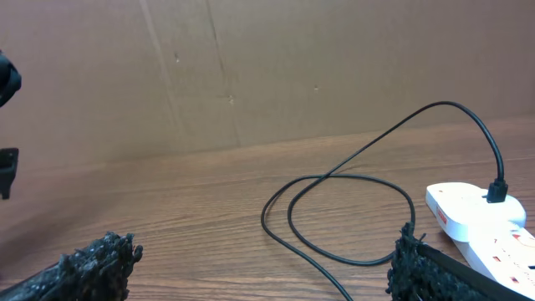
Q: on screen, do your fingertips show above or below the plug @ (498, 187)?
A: Below.
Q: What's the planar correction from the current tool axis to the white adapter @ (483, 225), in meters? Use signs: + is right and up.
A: (0.21, -0.11)
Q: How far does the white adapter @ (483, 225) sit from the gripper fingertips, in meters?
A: 0.28
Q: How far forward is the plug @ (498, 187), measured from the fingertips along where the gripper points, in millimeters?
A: 154
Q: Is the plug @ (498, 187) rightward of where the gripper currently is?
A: Yep.
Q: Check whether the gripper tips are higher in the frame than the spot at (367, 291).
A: Yep.
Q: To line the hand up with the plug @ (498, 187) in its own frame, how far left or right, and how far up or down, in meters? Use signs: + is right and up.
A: (0.23, -0.07)
